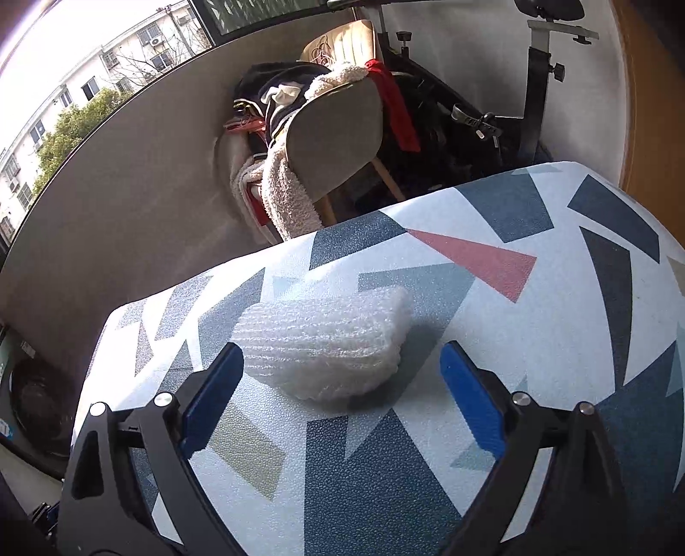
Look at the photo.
1. Is the gap between the camera and the spot at pixel (269, 131) smaller than 27 cm?
no
2. Can you tell how far the spot at pixel (365, 125) is from the camera (centimeters)?
approx. 62.8 cm
3. distance the spot at pixel (405, 390) and the spot at pixel (365, 125)
Answer in centimeters.
approx. 67.1 cm
4. What's the distance to the spot at pixel (453, 364) from the camera position (centimeters)?
approx. 10.2 cm
5. Can you estimate how far the spot at pixel (269, 131) is from the spot at pixel (442, 256) (centimeters)?
approx. 64.2 cm
6. the camera and the spot at pixel (442, 256) less than 9 cm apart?
no
7. does the spot at pixel (559, 334) sit further than 9 cm away from the lens
yes
